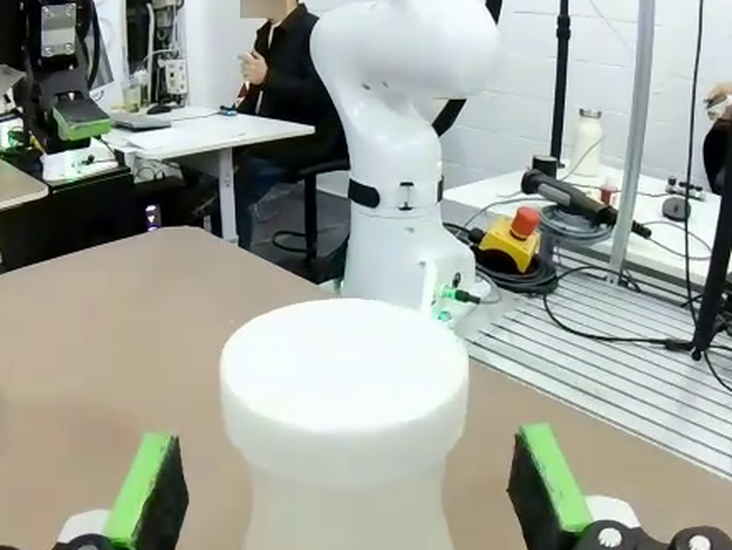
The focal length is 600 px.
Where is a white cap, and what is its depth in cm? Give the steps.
Location: (343, 391)
Edge pixels: (222, 392), (466, 392)
Span in the image = 466 - 222 = 244 px
Physical span: about 4.8 cm
Distance from the camera = focal length * physical span / span in the image = 600 * 4.8 / 244 = 11.8 cm
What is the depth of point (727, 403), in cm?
58.0
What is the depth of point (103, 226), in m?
2.197
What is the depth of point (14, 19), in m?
0.302
